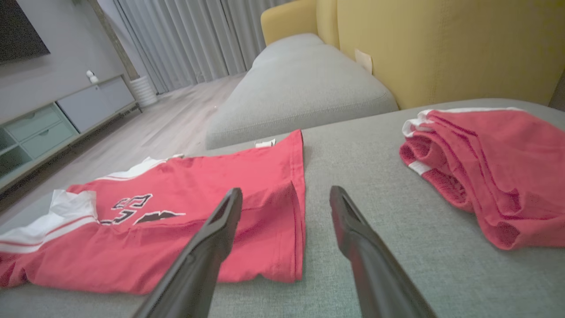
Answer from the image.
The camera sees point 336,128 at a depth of 15.0 inches.
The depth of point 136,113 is 112.2 inches.
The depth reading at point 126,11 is 121.0 inches.
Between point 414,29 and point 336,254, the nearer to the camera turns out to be point 336,254.
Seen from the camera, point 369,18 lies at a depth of 28.9 inches.
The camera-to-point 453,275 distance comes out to 5.9 inches.
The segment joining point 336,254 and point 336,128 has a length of 10.0 inches.
